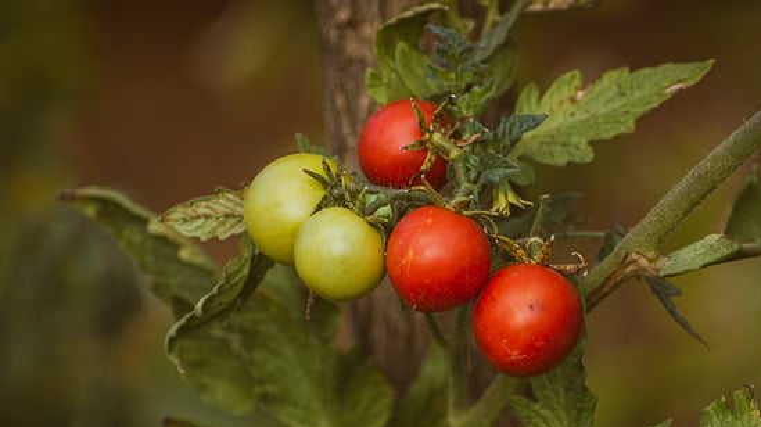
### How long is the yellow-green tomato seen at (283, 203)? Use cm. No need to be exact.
3 cm

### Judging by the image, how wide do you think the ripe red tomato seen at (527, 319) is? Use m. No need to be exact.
0.03 m

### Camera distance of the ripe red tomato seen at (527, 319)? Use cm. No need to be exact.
42 cm

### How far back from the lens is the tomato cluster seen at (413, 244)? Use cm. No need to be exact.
42 cm

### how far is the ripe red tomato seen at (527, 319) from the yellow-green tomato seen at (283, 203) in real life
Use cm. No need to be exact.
7 cm

